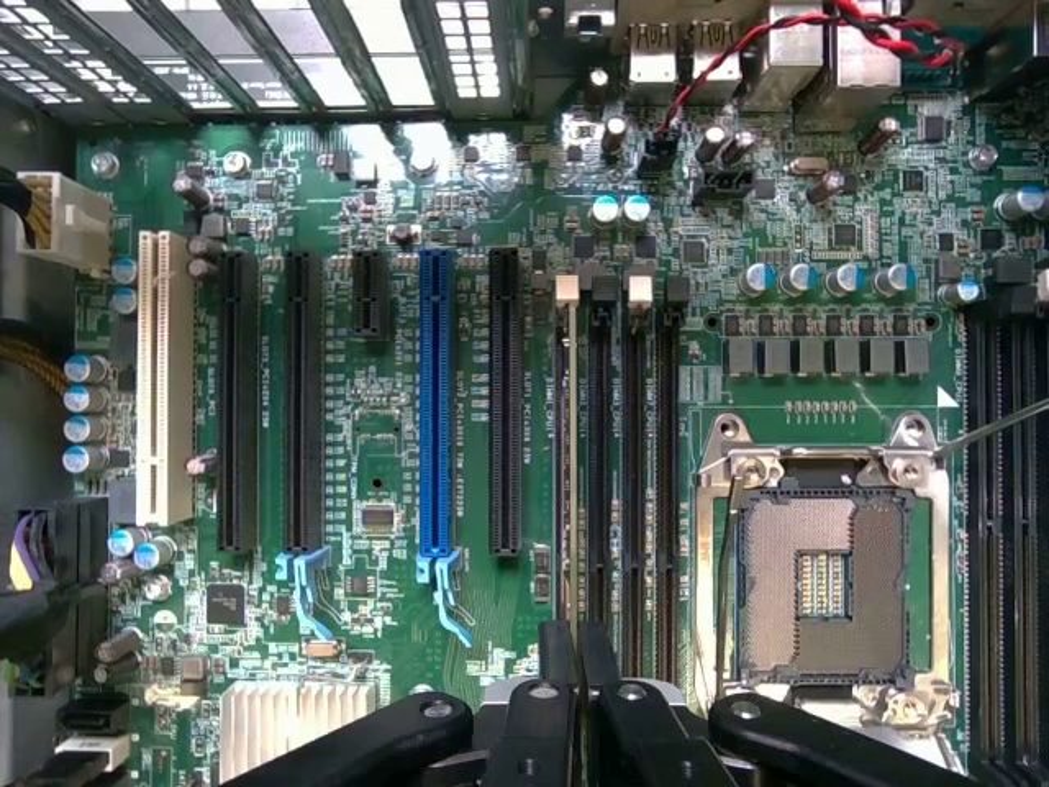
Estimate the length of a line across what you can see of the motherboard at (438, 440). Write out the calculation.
Actual size ≈ 27.0 cm
Edges: (71, 449), (962, 428)
Size in the image = √((962 - 71)² + (449 - 428)²) = 891 px
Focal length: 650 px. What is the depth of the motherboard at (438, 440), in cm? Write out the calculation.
Depth = focal length · actual size / size in the image = 650 · 27.0 / 891 = 19.7 cm
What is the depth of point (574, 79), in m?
0.196
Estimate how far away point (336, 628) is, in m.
0.198
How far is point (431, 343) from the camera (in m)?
0.192
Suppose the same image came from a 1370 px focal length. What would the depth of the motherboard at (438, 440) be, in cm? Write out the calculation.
Depth = focal length · actual size / size in the image = 1370 · 27.0 / 891 = 41.5 cm
